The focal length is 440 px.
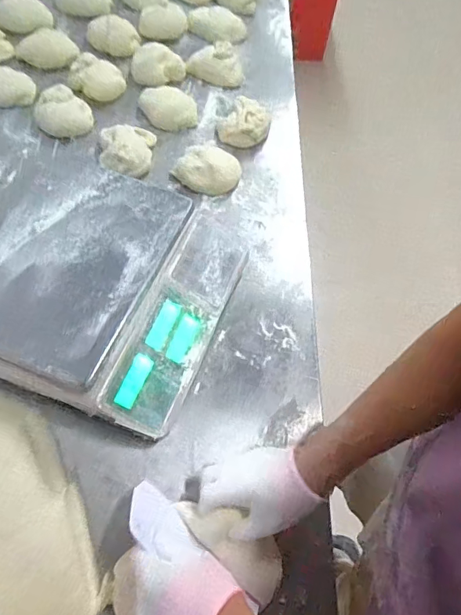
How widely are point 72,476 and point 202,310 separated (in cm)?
27.9

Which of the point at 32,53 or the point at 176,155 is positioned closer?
the point at 176,155

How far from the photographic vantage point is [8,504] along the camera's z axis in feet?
1.74

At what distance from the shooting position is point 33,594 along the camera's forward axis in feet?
1.58

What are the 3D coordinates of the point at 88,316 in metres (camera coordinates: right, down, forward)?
(-0.178, 0.011, 0.561)

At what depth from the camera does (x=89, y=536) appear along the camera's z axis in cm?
54.8

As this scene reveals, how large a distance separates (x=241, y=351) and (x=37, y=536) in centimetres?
34.8

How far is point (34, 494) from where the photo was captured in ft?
1.80

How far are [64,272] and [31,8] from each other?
0.81 metres

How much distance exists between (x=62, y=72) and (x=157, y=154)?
298mm

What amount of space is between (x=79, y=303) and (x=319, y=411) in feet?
1.17

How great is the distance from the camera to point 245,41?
1.03 metres

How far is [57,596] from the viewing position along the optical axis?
49.2 centimetres

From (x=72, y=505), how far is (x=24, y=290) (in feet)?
0.92

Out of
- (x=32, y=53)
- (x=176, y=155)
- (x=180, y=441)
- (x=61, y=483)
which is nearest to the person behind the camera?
(x=61, y=483)

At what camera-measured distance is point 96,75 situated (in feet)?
3.04

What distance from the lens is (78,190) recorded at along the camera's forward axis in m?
0.66

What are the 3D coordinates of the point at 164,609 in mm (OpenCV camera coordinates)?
(-59, 269, 390)

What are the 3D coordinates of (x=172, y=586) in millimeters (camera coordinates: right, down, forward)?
(-54, 259, 406)

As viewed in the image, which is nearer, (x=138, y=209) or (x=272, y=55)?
(x=138, y=209)

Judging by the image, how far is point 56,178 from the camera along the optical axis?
0.67m

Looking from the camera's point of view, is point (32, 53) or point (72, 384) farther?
point (32, 53)

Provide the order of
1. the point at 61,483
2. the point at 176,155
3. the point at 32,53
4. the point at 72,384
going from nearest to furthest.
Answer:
the point at 72,384 < the point at 61,483 < the point at 176,155 < the point at 32,53
